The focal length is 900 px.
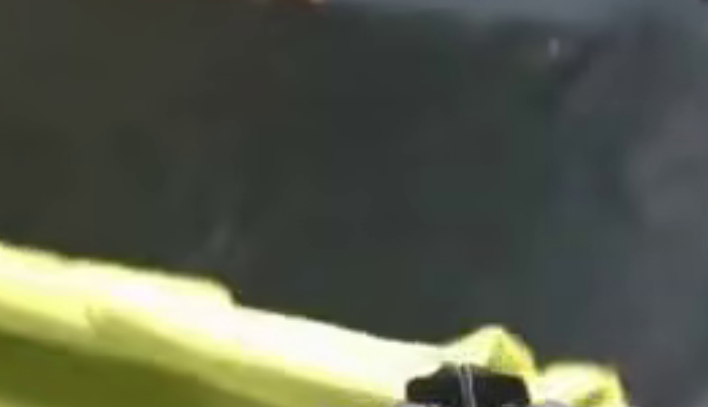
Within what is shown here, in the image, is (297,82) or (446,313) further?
(297,82)

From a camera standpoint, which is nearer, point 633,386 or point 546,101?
point 633,386

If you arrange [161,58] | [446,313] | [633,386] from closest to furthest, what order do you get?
[633,386]
[446,313]
[161,58]

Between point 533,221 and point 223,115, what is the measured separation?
0.20 meters

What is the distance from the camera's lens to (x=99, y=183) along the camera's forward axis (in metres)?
0.47

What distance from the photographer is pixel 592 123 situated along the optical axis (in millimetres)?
440

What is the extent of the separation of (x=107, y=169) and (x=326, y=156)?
11.7 centimetres

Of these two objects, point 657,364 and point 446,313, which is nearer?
point 657,364

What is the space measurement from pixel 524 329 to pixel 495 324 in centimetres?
1.2

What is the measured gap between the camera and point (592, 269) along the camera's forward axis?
356 millimetres

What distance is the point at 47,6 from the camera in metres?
0.67

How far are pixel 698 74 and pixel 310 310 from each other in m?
0.25

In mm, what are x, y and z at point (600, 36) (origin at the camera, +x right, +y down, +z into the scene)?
(144, -97, 509)

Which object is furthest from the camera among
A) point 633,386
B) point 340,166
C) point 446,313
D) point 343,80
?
point 343,80

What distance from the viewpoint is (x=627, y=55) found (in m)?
0.49

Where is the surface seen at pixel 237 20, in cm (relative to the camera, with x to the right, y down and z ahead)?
(-7.7, -12.2, 59.8)

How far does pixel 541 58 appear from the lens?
499mm

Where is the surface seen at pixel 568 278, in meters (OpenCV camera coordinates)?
(0.087, 0.030, 0.355)

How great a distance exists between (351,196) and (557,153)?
0.332 ft

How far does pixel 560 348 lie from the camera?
326 mm

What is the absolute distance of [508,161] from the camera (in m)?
0.43

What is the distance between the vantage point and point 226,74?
540mm

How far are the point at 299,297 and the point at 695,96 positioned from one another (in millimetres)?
229
